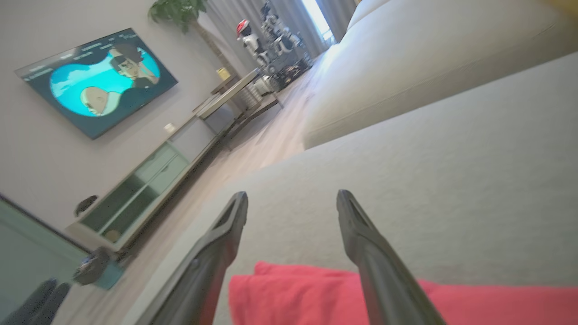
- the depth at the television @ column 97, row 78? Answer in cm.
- approximately 204.6 cm
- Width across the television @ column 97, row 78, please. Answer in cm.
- approximately 77.8 cm
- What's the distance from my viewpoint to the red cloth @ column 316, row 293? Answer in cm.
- approximately 13.6 cm
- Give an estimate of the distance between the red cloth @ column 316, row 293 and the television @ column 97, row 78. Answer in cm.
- approximately 285.5 cm
